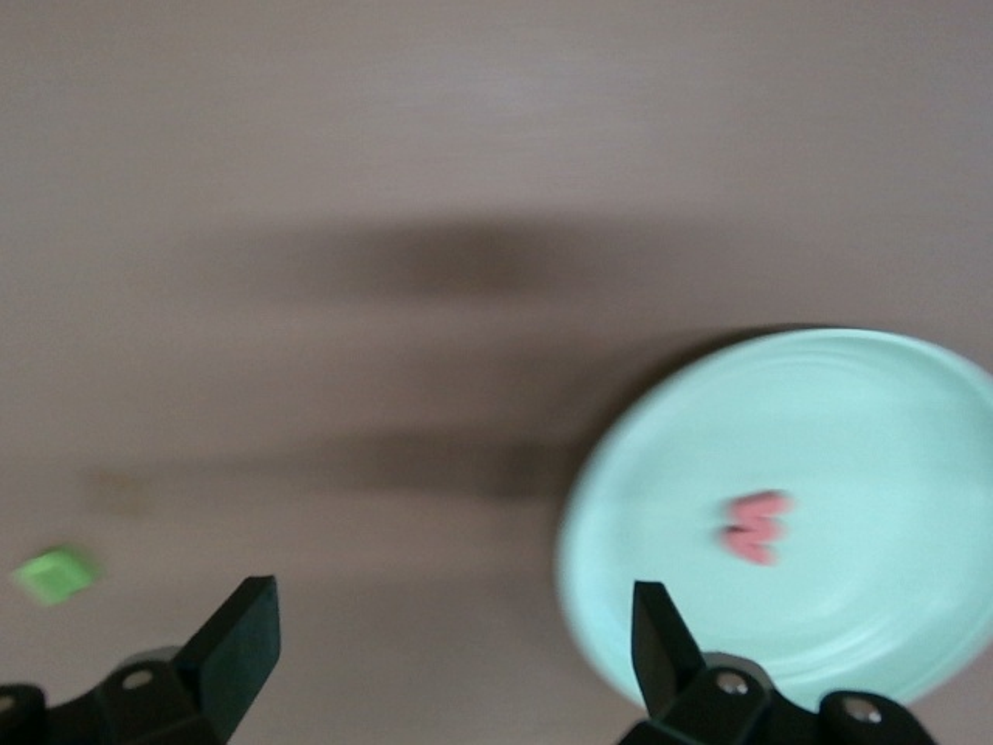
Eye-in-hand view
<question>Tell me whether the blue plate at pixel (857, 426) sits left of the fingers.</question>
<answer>No.</answer>
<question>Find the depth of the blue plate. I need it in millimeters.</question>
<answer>From the lens, the blue plate is about 256mm away.</answer>
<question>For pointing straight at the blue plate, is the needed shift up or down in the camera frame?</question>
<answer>In my own camera frame, to point at the blue plate I have to go up.</answer>
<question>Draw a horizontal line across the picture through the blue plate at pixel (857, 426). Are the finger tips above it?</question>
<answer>No.</answer>
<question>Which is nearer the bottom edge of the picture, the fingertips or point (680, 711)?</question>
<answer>Point (680, 711) is closer to the bottom edge than the fingertips.</answer>
